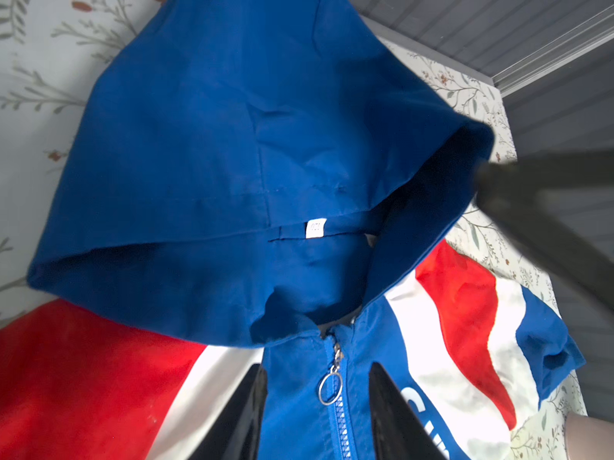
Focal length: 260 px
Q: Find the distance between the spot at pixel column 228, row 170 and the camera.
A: About 13.4 centimetres
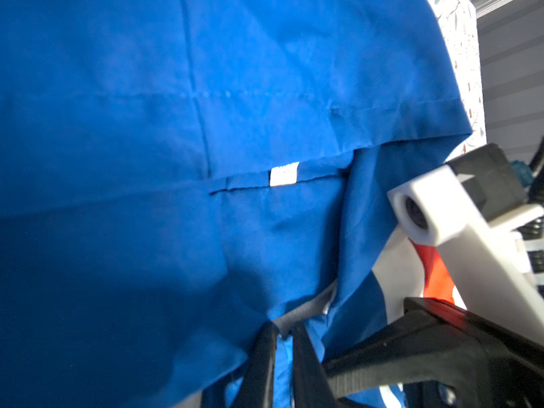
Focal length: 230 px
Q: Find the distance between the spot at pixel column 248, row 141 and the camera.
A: About 6.5 centimetres
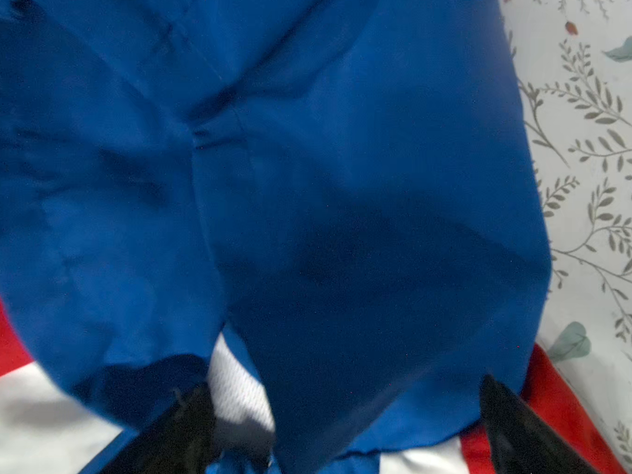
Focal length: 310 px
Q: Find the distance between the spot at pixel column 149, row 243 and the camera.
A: About 11.8 centimetres
